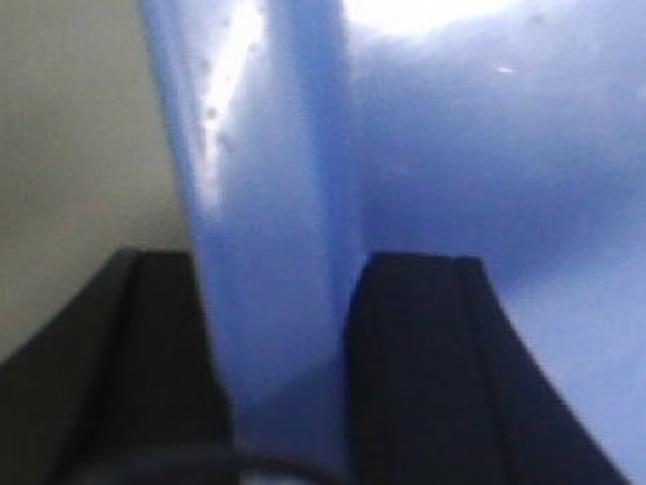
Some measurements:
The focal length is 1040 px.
Operator: which is deeper the spot at pixel (94, 460) or the spot at pixel (526, 206)
Robot: The spot at pixel (526, 206).
Operator: How far is the spot at pixel (221, 75) from me, looking through this camera? A rough figure will do.
Robot: 4 inches.
Operator: Could you check if the spot at pixel (479, 462) is closer to the camera than 1.6 inches? Reply YES or NO.
Robot: NO.
